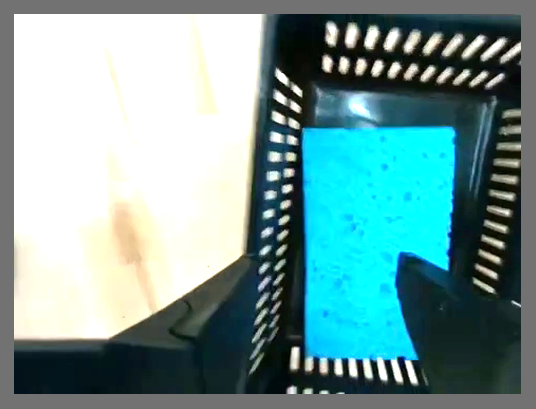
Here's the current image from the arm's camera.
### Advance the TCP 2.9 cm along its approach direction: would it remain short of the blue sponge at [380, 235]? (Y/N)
Y

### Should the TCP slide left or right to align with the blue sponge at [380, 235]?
right

